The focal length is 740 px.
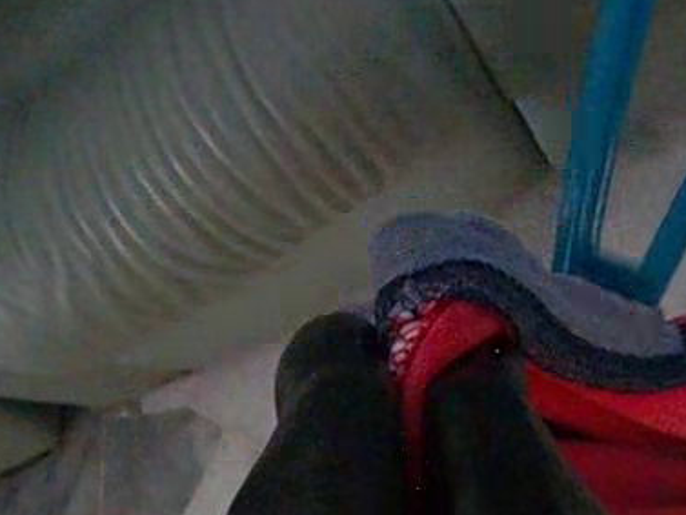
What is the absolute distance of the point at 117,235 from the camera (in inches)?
20.21

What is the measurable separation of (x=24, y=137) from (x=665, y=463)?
55.5cm

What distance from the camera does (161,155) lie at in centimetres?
48.9

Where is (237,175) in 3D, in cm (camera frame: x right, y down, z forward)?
(-6.9, -5.3, 48.2)

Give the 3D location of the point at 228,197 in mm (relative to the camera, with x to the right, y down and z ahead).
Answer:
(-76, -39, 490)

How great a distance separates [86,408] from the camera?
966 mm

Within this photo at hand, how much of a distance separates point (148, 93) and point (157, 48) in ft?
0.11

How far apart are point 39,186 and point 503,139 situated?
0.34 m

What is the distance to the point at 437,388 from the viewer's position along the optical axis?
71 millimetres

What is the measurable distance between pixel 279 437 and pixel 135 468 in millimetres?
904

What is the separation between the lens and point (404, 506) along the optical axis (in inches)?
2.35

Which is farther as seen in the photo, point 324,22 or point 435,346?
point 324,22

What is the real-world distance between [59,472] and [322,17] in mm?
764

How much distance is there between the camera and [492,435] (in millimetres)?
64

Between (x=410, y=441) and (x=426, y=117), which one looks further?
(x=426, y=117)

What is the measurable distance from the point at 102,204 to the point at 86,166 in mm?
30

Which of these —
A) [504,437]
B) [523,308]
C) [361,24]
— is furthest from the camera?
[361,24]

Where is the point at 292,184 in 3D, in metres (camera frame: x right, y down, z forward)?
(-0.034, -0.047, 0.489)

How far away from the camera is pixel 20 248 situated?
538mm

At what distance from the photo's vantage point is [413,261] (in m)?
0.08

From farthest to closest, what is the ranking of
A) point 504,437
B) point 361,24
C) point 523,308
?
1. point 361,24
2. point 523,308
3. point 504,437

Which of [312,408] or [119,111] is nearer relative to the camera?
[312,408]

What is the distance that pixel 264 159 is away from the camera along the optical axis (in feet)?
1.56
